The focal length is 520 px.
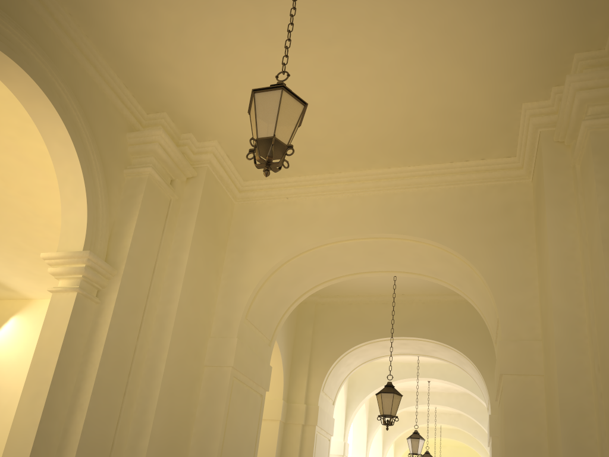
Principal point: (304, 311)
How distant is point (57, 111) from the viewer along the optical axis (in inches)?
223

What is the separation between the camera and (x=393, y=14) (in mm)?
5341

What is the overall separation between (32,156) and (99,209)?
10.6 feet

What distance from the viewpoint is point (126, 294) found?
6354 millimetres

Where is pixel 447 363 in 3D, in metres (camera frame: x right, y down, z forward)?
(4.47, 1.63, 16.29)

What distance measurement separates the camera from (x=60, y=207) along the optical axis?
32.8 ft

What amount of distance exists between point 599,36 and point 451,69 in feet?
4.82

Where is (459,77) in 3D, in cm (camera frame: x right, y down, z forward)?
(178, -269, 599)

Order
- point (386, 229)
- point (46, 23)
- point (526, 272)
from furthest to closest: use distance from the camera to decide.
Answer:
point (386, 229)
point (526, 272)
point (46, 23)

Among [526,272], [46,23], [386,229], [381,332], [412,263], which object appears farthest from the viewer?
[381,332]

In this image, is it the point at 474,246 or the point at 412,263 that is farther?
the point at 412,263

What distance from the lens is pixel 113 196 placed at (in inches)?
263

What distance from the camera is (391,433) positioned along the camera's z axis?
77.2ft

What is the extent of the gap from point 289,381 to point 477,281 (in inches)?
225

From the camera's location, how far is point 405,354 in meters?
12.7

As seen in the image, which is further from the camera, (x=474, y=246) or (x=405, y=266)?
(x=405, y=266)

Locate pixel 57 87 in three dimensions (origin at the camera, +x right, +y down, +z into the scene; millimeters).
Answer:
(-2703, -2460, 5712)

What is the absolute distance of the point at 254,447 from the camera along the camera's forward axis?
321 inches

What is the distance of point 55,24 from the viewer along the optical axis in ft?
18.7

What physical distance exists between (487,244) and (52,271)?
216 inches

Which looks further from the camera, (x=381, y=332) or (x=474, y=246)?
(x=381, y=332)

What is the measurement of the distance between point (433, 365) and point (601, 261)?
11.9 meters

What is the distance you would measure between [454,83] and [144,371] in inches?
201
